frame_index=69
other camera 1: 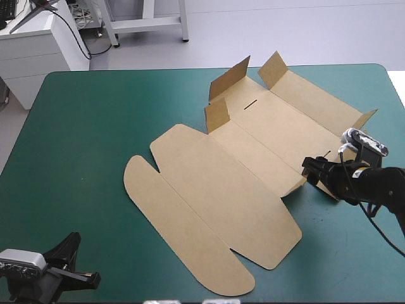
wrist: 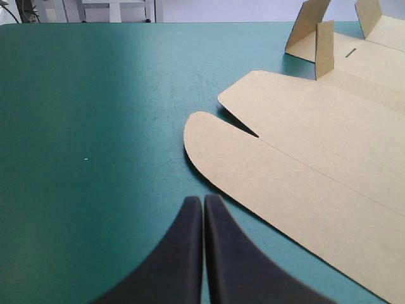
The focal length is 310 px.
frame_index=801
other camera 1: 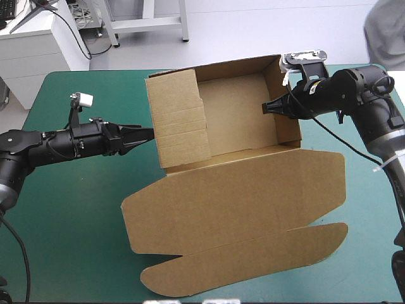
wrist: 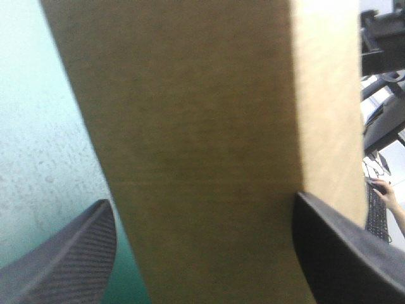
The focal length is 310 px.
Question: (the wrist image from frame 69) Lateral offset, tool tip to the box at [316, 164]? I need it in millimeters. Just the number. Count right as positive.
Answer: +146

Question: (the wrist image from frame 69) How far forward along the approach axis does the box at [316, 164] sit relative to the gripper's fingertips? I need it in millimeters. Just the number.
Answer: 251

